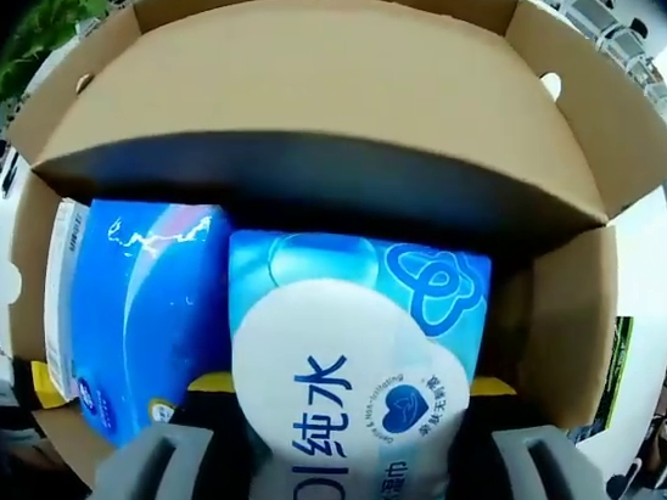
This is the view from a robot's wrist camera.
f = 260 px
The depth at the light blue wipes pack @ (353, 399) is 68 millimetres.
The depth at the spot at pixel (179, 246) is 88 millimetres.
The depth at the spot at pixel (407, 414) is 67 millimetres.
The depth at the spot at pixel (381, 320) is 71 millimetres.
